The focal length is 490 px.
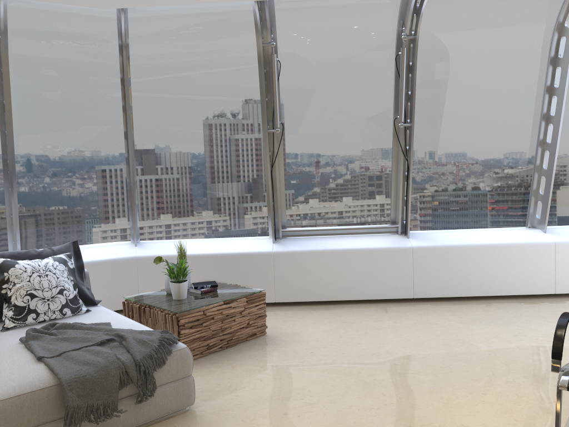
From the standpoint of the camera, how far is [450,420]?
286 cm

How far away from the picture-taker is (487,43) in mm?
5156

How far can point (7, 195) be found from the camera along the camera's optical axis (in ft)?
17.0

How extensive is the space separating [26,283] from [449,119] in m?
4.43

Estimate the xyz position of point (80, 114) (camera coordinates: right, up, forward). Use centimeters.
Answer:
(-219, 106, 528)

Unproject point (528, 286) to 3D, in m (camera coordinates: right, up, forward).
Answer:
(2.68, -0.80, 5.41)

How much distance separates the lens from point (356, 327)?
469 cm

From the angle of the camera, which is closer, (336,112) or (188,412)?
(188,412)

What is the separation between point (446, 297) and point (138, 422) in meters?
3.89

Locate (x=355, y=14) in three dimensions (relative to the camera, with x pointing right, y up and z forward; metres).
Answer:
(0.72, 2.01, 4.96)

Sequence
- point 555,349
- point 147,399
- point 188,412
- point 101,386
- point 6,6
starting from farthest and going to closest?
point 6,6 > point 188,412 > point 147,399 > point 101,386 > point 555,349

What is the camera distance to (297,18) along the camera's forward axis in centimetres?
500

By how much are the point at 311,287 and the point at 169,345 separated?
2629 millimetres

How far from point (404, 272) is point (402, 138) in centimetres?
147

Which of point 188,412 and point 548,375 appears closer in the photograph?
point 188,412

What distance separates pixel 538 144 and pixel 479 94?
90cm

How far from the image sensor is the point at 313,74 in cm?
532

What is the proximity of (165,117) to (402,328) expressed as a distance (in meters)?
3.38

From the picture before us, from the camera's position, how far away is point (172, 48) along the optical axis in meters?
5.22

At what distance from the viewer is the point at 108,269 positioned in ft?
17.7

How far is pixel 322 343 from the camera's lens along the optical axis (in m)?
4.27

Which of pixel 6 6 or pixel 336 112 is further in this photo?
pixel 336 112

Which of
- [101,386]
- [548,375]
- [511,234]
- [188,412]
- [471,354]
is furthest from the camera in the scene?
[511,234]
